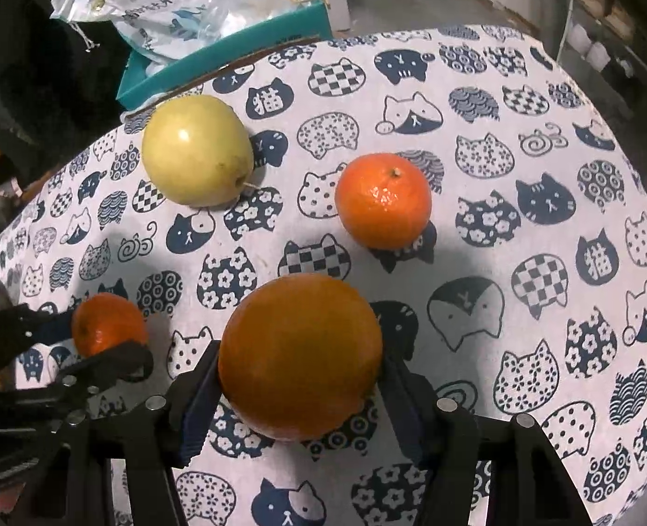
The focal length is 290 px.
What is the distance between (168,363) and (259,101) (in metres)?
0.197

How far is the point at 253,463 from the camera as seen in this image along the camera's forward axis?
122 mm

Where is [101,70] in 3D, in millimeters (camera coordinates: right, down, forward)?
(-445, -413, 357)

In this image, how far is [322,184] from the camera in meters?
0.176

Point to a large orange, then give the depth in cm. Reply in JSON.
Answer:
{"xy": [300, 355], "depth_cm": 8.3}

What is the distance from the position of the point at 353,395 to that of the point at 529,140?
7.64 inches

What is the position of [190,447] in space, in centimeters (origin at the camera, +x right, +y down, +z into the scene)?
(-3.7, 5.2, 6.2)

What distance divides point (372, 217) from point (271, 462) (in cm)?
13.3

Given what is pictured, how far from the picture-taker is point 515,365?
0.116 meters

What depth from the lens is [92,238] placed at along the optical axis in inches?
7.82

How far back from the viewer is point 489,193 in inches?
5.90

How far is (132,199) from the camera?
20.1cm

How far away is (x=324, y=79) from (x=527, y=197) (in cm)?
16.0

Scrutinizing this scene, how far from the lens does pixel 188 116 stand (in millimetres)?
135

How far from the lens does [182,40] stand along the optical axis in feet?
1.105

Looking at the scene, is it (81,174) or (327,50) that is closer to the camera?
(327,50)

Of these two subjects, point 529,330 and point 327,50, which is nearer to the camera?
point 529,330

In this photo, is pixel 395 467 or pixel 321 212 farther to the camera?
pixel 321 212
